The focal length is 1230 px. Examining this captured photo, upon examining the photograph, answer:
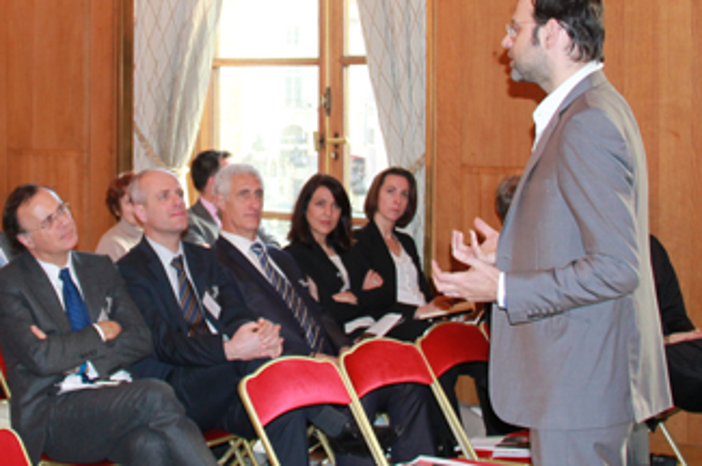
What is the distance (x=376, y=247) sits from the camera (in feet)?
18.0

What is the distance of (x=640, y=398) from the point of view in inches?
121

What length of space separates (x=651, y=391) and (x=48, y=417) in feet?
6.29

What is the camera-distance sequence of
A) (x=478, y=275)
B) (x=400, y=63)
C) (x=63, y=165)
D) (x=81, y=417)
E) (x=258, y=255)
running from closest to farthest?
(x=478, y=275)
(x=81, y=417)
(x=258, y=255)
(x=400, y=63)
(x=63, y=165)

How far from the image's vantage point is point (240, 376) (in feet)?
14.4

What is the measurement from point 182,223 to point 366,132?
79.7 inches

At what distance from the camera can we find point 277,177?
6717mm

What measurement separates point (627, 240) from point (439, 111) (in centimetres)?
288

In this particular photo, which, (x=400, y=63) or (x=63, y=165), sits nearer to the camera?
(x=400, y=63)

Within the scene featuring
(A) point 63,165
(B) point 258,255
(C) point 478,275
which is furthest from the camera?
(A) point 63,165

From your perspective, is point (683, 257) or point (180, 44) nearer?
point (683, 257)

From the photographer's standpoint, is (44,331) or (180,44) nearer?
(44,331)

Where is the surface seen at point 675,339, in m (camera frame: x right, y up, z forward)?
(1.19, -0.39, 4.88)

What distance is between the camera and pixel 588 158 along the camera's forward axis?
293 cm

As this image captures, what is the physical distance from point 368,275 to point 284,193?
4.61ft

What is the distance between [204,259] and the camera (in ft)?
15.3

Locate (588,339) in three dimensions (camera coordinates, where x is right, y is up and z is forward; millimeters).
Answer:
(543, -242, 3007)

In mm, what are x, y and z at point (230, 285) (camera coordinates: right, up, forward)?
(-463, -201, 4712)

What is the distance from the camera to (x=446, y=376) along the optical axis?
5.10 m

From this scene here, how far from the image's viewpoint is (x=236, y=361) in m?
4.48

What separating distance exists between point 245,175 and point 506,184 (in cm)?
103

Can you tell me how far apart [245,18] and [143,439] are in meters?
3.54

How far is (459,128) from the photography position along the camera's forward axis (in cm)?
568
